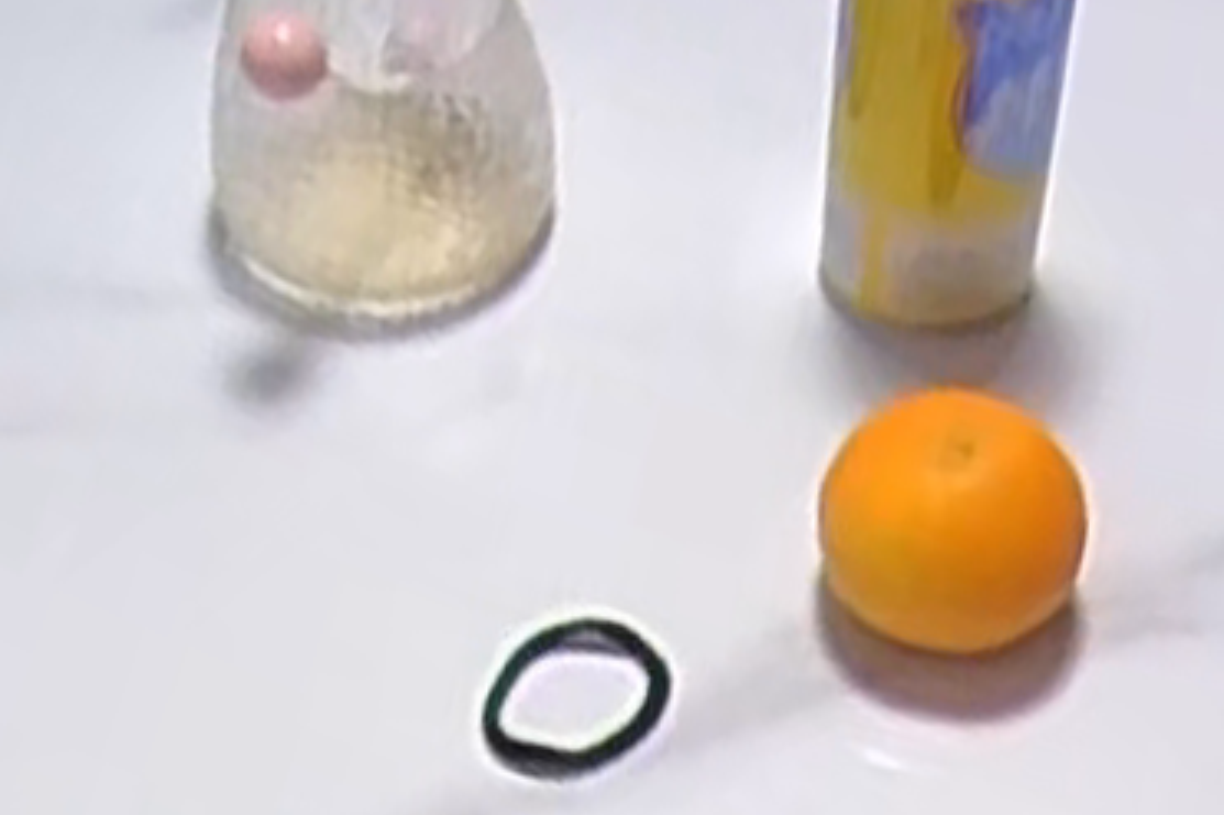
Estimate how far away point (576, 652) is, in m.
0.65
